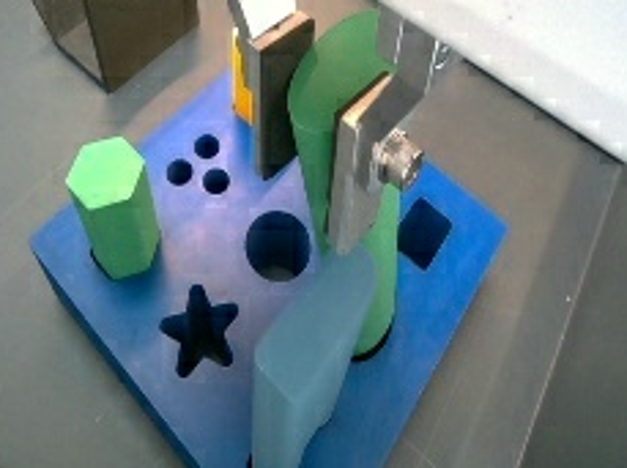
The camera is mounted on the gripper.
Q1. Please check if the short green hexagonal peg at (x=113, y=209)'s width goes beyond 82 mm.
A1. no

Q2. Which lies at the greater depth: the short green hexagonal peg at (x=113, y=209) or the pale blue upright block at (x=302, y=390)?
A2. the short green hexagonal peg

